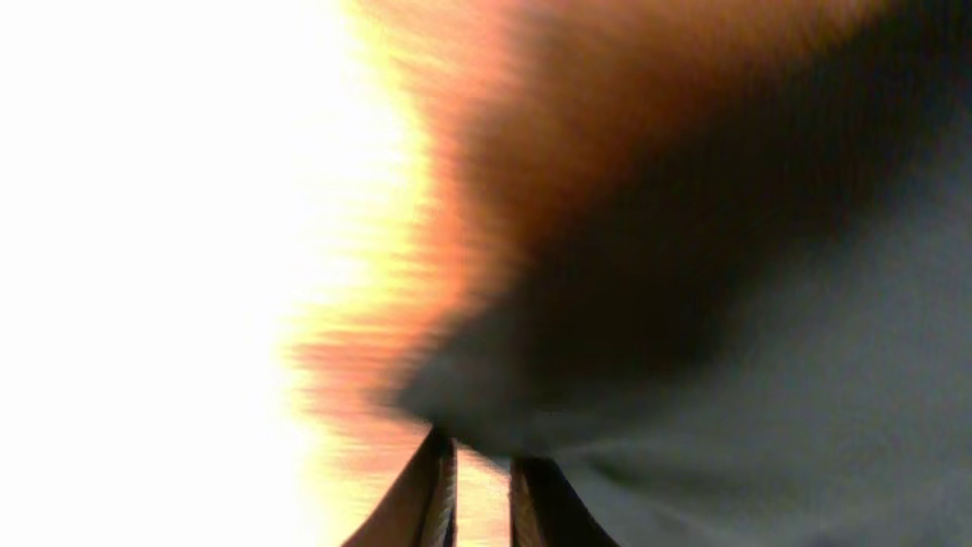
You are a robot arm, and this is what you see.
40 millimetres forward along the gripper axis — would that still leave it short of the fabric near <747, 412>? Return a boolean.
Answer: False
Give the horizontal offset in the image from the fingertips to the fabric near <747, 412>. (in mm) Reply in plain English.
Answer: From here, 61 millimetres right.
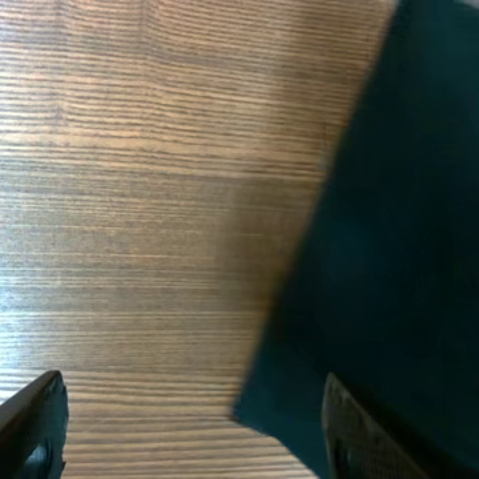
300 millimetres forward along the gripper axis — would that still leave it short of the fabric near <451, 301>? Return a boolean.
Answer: False
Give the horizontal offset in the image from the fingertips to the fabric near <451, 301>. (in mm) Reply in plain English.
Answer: From here, 158 millimetres right.
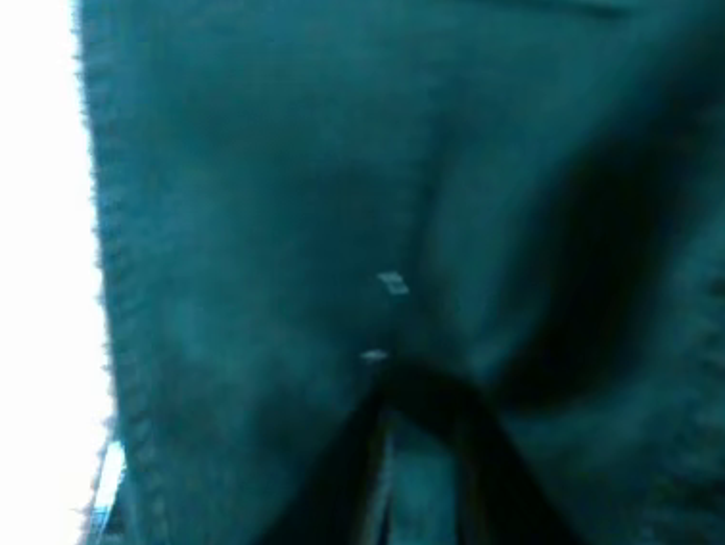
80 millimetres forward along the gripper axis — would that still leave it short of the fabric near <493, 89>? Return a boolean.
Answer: False
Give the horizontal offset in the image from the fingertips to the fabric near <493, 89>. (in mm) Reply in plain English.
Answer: From here, 12 millimetres right.
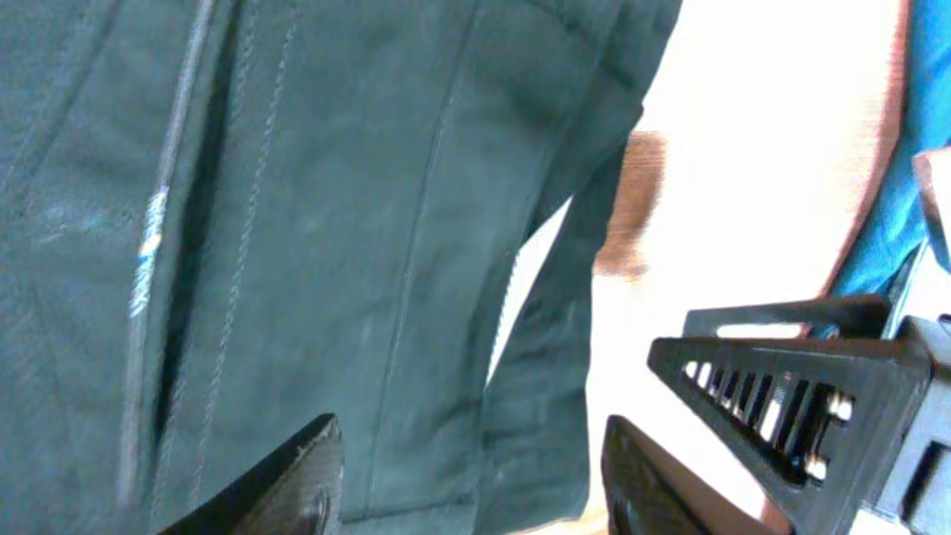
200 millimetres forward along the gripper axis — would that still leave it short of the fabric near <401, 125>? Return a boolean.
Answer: False
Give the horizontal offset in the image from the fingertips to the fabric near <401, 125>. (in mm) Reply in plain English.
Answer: From here, 27 millimetres left.
